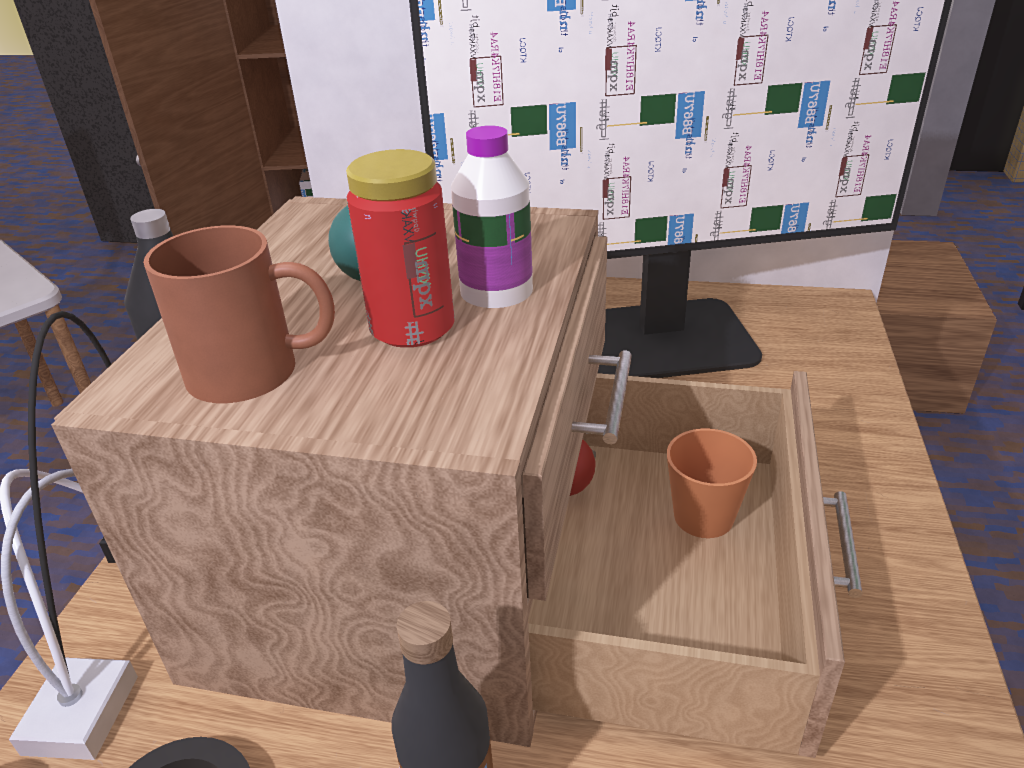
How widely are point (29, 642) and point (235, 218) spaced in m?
1.444

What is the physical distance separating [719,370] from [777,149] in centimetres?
27.3

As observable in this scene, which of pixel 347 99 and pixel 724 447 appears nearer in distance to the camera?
pixel 724 447

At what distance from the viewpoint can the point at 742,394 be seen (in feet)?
2.711

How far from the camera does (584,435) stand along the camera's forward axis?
35.44 inches

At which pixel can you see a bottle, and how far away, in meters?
(436, 698), 0.472 meters

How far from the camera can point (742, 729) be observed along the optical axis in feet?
1.992

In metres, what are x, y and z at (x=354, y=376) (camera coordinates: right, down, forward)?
(-0.109, -0.005, 0.569)

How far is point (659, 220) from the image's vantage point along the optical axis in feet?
3.271

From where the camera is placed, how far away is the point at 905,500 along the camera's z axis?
0.840 m

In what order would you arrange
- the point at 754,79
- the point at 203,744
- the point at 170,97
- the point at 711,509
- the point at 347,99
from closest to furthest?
the point at 203,744
the point at 711,509
the point at 754,79
the point at 347,99
the point at 170,97

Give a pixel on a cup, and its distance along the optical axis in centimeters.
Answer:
(708, 465), 81.2 centimeters

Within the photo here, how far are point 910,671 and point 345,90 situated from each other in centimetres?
99.4

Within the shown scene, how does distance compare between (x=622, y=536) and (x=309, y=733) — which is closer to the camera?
(x=309, y=733)

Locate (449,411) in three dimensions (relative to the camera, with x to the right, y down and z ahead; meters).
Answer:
(-0.040, 0.018, 0.531)

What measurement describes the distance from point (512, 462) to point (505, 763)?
0.283 meters

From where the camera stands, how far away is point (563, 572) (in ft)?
2.494

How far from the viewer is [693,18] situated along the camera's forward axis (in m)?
0.868

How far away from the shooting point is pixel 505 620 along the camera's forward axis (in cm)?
55.5
